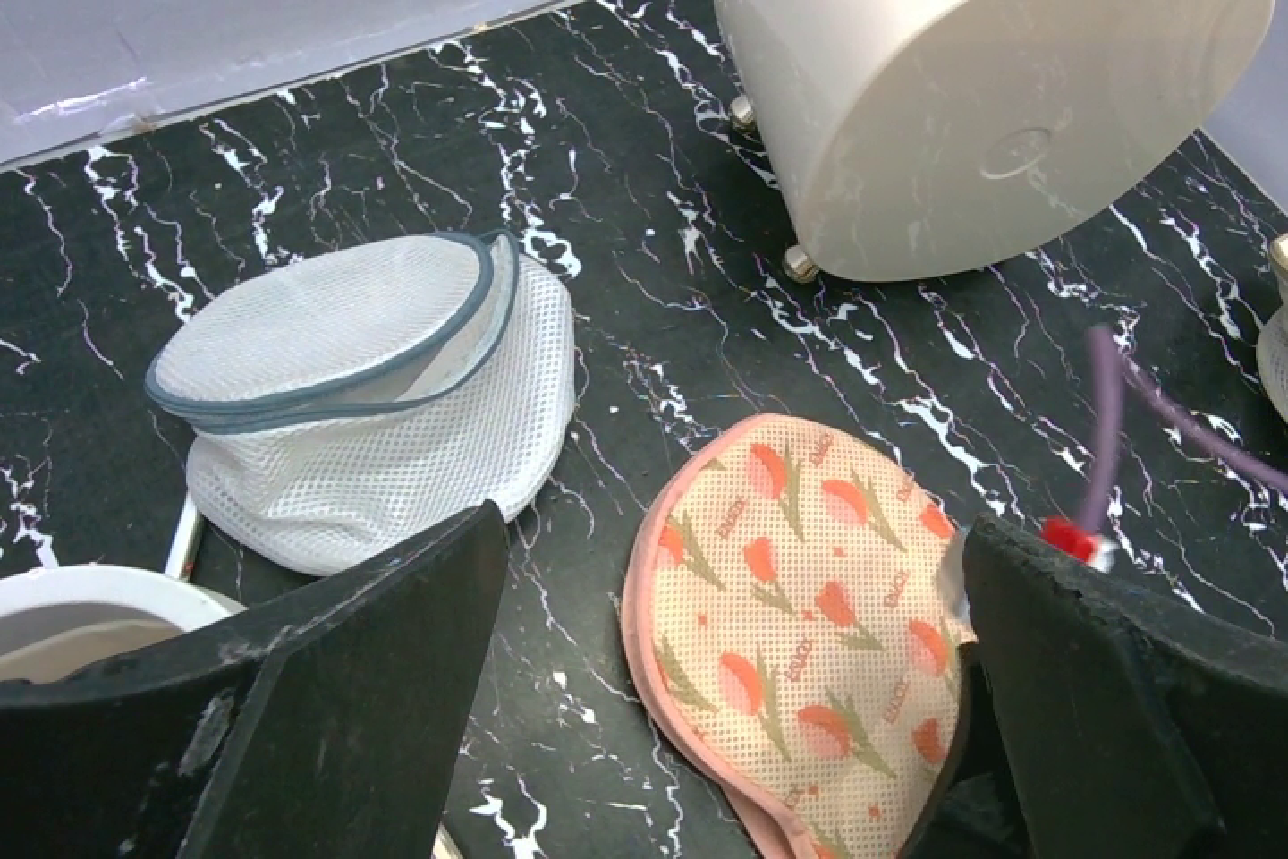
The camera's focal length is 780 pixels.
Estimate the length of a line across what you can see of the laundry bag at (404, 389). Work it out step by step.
Real span: about 17.9 cm
Opposite edges: (188, 456), (571, 338)
Span in pixels = sqrt((571 - 188)^2 + (456 - 338)^2) = 401 px
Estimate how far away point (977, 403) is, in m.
0.483
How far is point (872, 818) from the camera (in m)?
0.354
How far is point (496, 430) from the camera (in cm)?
37.1
